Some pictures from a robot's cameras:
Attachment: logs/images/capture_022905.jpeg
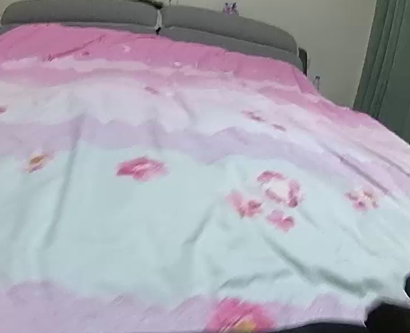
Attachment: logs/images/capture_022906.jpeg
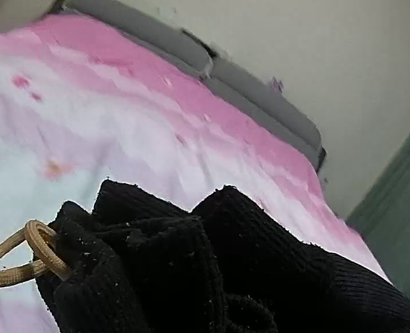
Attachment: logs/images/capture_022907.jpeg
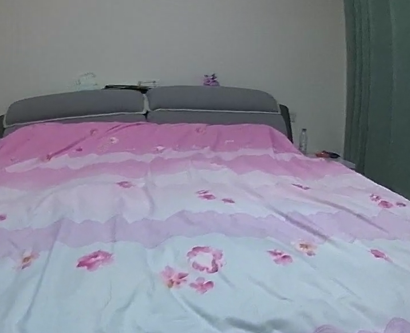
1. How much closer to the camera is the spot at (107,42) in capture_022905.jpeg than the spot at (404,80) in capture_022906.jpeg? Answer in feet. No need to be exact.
3 ft.
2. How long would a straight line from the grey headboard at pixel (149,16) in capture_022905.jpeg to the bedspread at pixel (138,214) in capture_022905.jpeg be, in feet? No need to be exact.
6 ft.
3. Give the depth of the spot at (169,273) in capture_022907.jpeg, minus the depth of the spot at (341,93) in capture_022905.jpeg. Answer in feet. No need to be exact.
-7 ft.
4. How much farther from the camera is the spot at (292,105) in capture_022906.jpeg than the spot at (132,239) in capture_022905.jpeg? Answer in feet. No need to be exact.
7 ft.
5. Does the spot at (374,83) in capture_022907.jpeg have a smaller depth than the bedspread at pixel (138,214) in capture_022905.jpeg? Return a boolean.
False
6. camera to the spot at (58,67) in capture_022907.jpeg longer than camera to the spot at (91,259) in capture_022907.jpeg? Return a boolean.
True
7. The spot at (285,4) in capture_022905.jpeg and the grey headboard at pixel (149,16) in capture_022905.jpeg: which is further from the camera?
The spot at (285,4) in capture_022905.jpeg.
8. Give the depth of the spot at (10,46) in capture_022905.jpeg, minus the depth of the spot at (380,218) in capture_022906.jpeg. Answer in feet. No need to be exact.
-3 ft.
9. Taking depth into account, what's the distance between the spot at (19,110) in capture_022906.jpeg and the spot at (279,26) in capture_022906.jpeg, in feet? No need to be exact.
7 ft.
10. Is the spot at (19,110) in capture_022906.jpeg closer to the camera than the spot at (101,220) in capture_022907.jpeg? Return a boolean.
True
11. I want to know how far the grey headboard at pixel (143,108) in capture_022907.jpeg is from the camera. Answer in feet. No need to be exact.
7 ft.
